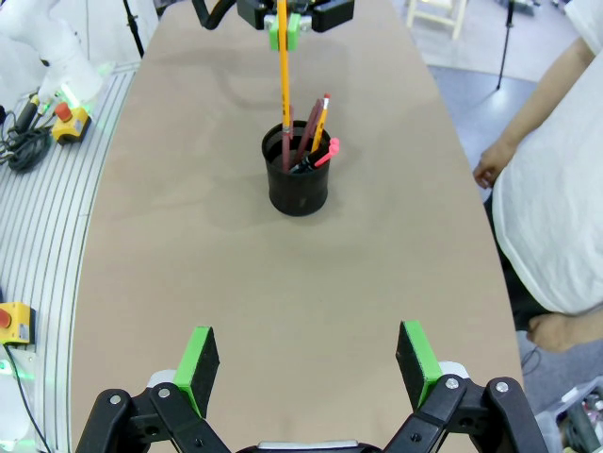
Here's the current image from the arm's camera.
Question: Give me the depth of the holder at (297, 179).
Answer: 390 mm.

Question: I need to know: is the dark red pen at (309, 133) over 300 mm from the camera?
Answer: Yes.

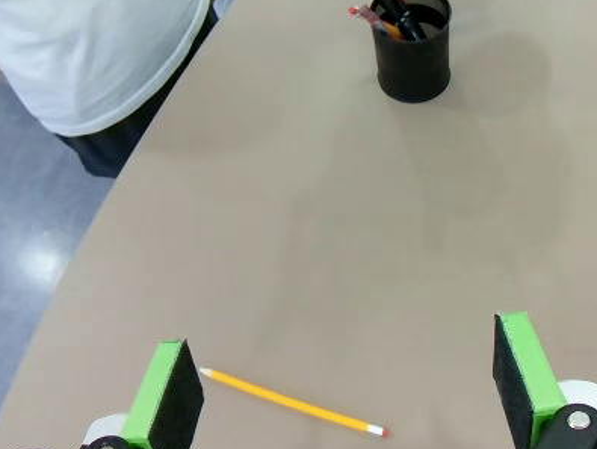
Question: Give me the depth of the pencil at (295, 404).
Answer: 473 mm.

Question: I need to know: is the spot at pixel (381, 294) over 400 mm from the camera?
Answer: Yes.

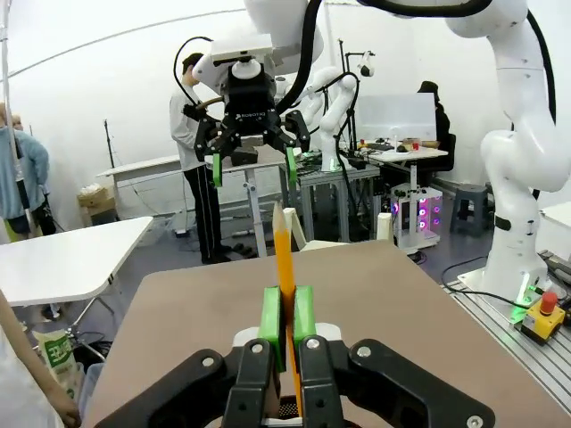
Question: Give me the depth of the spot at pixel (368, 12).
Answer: 3421 mm.

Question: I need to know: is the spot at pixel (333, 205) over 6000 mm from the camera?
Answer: No.

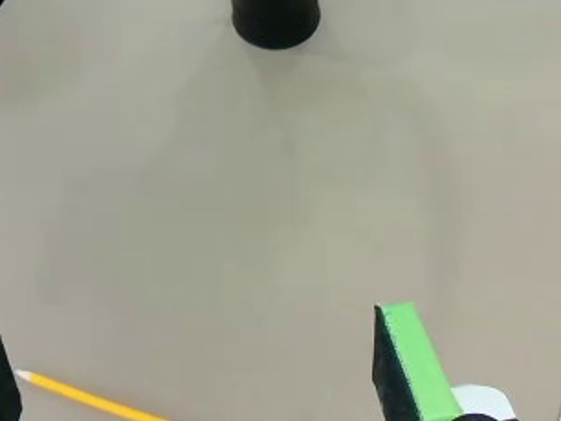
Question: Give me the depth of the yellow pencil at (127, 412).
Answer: 465 mm.

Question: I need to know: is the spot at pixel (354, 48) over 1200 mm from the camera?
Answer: No.

